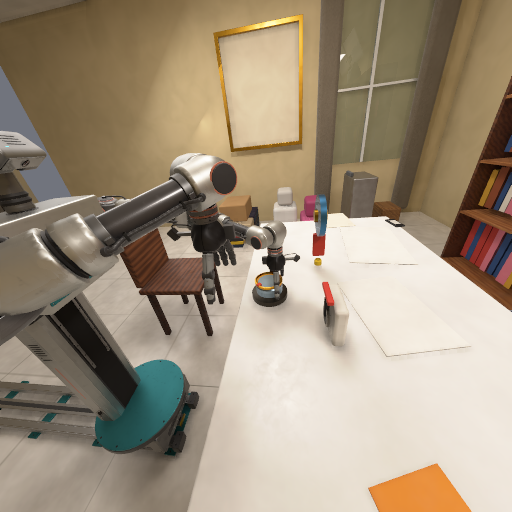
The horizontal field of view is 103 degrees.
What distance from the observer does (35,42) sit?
298.6cm

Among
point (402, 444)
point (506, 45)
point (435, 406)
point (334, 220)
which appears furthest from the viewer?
point (506, 45)

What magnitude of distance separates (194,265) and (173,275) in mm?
187

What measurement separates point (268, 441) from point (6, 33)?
18.930 feet

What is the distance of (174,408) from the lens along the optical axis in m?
1.025

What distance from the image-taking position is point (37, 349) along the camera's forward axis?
736 millimetres

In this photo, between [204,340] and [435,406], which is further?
[204,340]

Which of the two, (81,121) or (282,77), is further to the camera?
(81,121)

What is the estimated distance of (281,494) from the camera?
38.8cm

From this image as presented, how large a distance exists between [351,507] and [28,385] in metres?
2.138

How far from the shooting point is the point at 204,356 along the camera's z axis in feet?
5.055

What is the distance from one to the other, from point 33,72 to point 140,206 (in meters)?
5.227

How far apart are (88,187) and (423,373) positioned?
5.407 metres

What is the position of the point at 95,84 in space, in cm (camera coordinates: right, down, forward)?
(-249.6, -266.7, 316.1)

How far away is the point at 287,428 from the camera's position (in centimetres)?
47.5

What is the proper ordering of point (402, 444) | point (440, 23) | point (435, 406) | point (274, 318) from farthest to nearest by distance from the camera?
1. point (440, 23)
2. point (274, 318)
3. point (435, 406)
4. point (402, 444)

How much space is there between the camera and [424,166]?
10.534 ft

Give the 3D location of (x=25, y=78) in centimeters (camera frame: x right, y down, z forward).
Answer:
(-365.9, -281.8, 322.7)

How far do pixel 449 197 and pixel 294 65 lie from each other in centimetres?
284.5

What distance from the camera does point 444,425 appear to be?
1.478 ft

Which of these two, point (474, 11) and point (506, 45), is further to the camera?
point (474, 11)

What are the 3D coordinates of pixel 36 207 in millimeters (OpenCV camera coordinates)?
(-651, -144, 603)

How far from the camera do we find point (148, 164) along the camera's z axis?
3.680 meters
